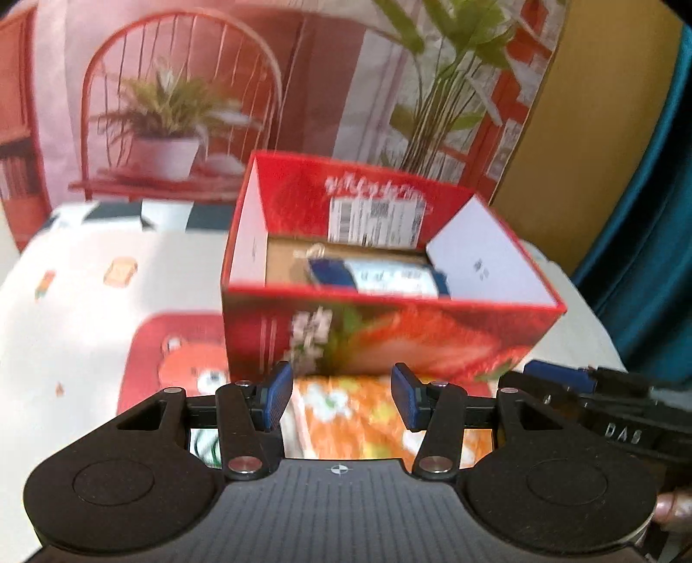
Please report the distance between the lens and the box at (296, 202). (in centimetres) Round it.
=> Roughly 39 centimetres
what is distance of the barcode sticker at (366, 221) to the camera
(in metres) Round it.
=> Roughly 0.42 metres
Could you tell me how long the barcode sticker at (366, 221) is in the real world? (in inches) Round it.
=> Roughly 5 inches
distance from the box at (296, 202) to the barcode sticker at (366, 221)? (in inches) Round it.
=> Roughly 4 inches
